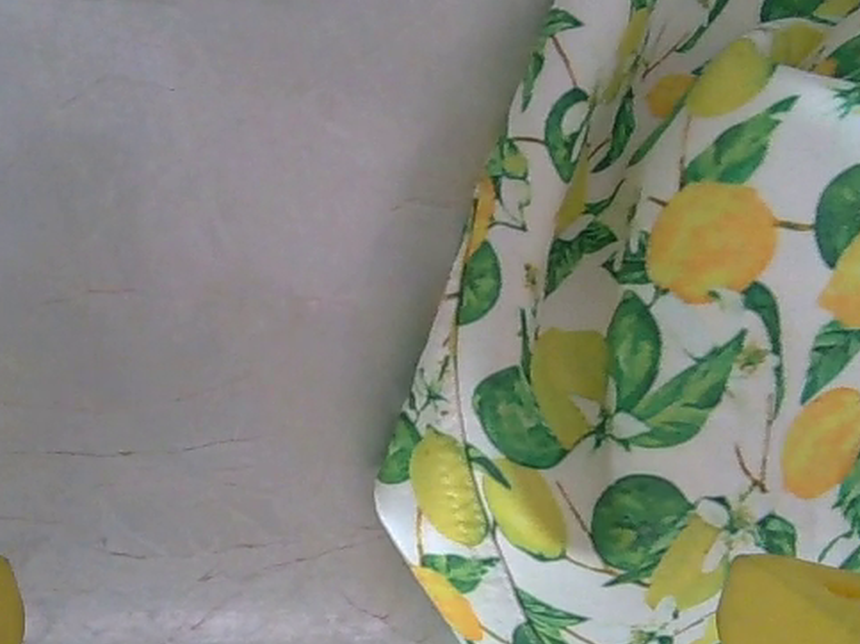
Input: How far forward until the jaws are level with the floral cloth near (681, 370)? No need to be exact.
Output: 0.05 metres
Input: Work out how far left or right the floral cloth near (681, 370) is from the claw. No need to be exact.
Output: right: 0.06 metres
